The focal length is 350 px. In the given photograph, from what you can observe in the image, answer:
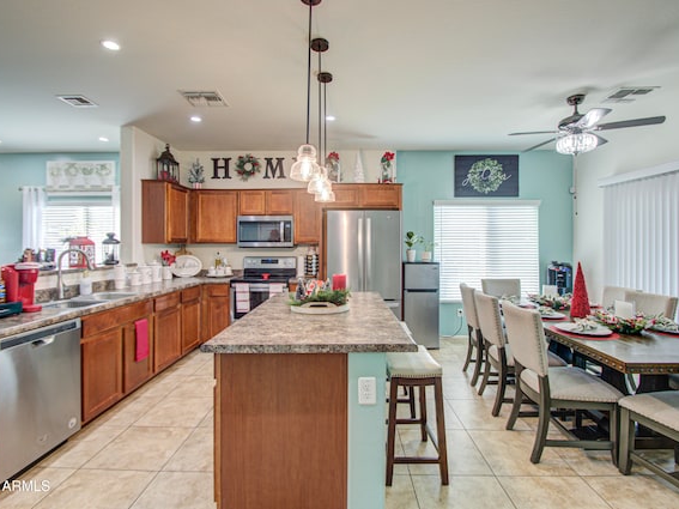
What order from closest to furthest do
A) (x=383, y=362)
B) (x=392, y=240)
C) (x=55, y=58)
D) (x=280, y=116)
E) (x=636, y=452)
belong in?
1. (x=383, y=362)
2. (x=636, y=452)
3. (x=55, y=58)
4. (x=280, y=116)
5. (x=392, y=240)

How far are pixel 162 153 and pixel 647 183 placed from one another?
19.4 ft

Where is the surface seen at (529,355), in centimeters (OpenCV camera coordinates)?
(125, 66, 224)

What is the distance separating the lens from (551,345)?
337 cm

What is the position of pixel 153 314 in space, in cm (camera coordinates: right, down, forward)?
(-185, 60, 353)

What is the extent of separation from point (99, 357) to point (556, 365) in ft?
11.7

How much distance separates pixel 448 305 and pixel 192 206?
4108 millimetres

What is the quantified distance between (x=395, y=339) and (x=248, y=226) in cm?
396

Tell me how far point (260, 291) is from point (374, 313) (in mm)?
2803

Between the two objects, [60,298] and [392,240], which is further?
[392,240]

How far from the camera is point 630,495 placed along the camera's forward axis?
73.8 inches

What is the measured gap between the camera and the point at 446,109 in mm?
3633

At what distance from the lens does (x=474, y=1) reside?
6.65 feet

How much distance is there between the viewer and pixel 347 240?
4.71m

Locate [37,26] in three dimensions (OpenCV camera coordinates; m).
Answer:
(-1.96, -1.48, 2.32)

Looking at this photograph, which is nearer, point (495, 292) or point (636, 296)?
point (636, 296)

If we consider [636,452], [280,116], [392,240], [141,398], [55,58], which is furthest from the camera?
[392,240]

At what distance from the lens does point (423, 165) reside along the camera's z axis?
17.2 ft

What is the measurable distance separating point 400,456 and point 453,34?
9.18 feet

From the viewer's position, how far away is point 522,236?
518 centimetres

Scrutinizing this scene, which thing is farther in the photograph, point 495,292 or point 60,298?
point 495,292

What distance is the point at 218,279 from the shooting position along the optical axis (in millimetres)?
4764

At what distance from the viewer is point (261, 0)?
2038 millimetres
